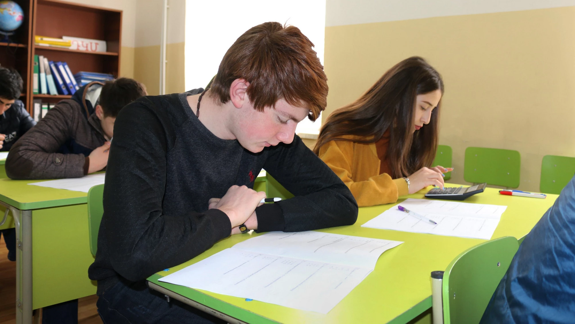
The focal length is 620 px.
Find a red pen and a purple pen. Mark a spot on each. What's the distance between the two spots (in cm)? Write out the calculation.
Red pen: at (522, 193), depth ≈ 185.0 cm
Purple pen: at (415, 214), depth ≈ 150.7 cm
Offset across the image ≈ 39.1 cm
Depth offset = 185.0 − 150.7 = 34.3 cm
Total distance = √(offset across the image² + depth offset²) = √(39.1² + 34.3²) = 52.0 cm
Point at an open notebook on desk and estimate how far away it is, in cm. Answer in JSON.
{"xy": [288, 268], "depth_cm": 111.9}
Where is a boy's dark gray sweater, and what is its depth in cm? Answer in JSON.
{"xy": [184, 187], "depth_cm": 135.1}
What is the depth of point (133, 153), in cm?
118.0
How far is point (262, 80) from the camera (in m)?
1.213
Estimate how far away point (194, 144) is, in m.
1.325
